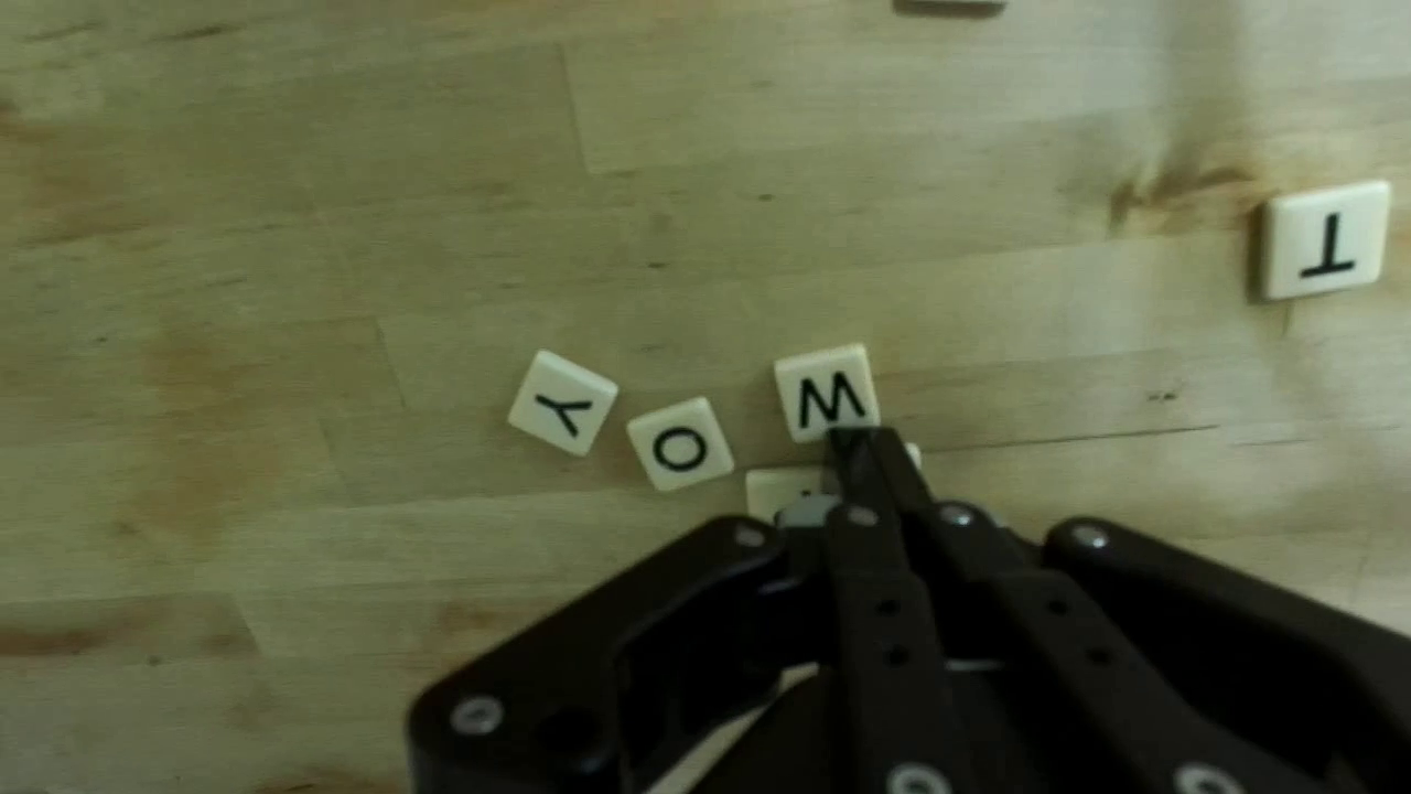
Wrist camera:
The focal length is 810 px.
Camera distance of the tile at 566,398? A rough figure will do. Depth: 17 cm.
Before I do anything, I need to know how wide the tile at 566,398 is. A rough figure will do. That'd be about 2 cm.
